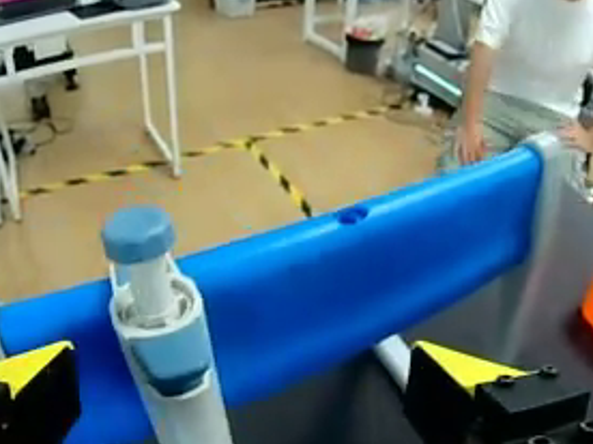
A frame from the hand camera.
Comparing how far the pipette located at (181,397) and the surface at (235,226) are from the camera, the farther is the surface at (235,226).
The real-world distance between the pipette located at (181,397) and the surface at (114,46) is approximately 11.7 feet.
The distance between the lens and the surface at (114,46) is 10.2 feet.
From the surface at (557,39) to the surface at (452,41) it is 5.8 feet.
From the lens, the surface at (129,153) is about 6.6 feet away.
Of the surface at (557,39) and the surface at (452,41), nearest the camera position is the surface at (557,39).
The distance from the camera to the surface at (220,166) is 6.6 feet.
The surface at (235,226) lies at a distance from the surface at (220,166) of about 1.3 feet.
